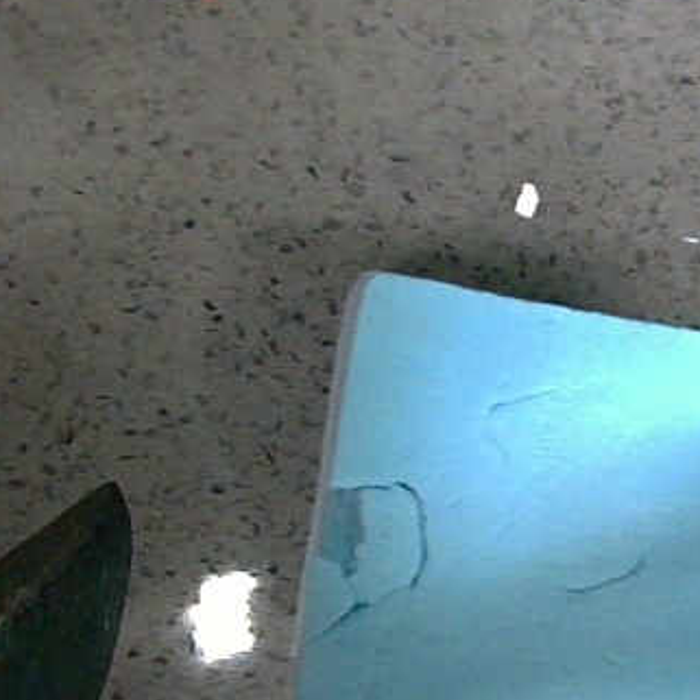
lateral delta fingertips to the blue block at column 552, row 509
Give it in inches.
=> Right 0.3 in.
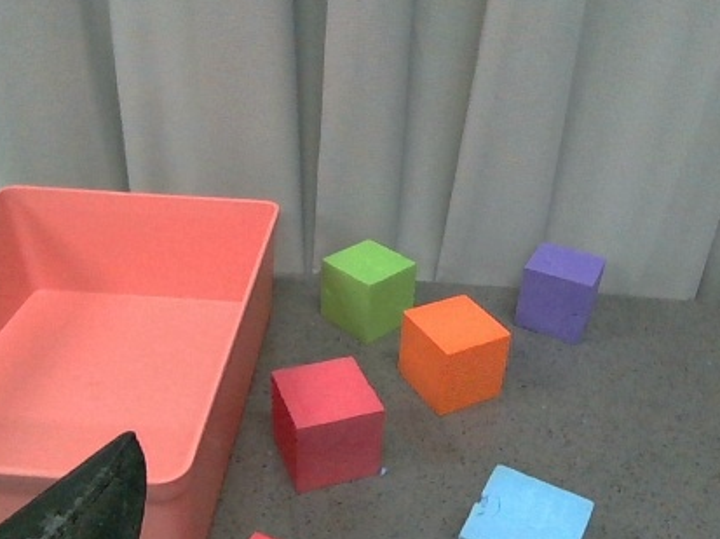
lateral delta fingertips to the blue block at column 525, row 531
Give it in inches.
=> Right 2.9 in.
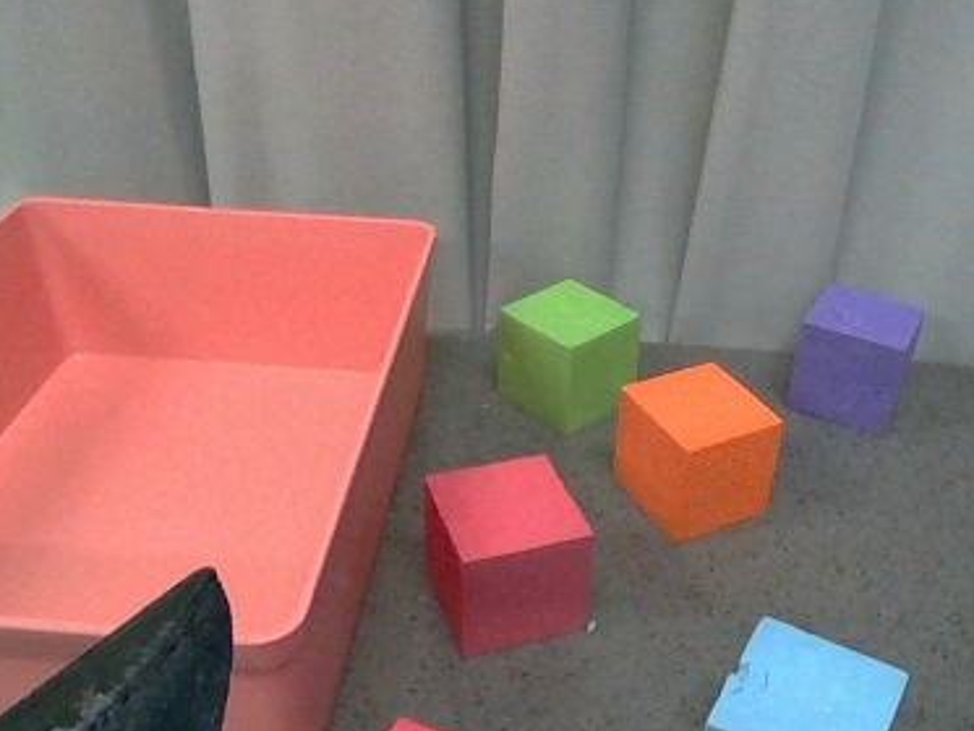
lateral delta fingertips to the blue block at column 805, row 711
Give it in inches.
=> Right 3.0 in.
